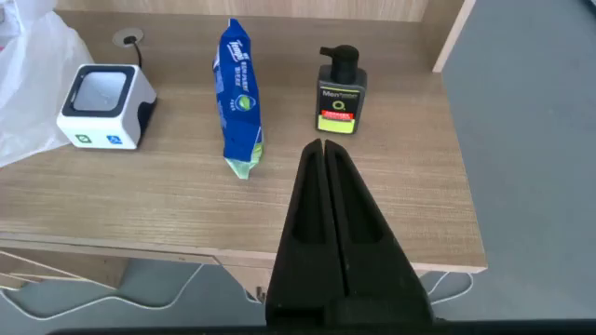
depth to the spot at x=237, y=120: 358 millimeters
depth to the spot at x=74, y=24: 611 millimeters
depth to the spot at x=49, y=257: 899 millimeters
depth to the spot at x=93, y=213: 397 millimeters
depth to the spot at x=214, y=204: 410 millimeters
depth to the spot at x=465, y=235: 388 millimeters
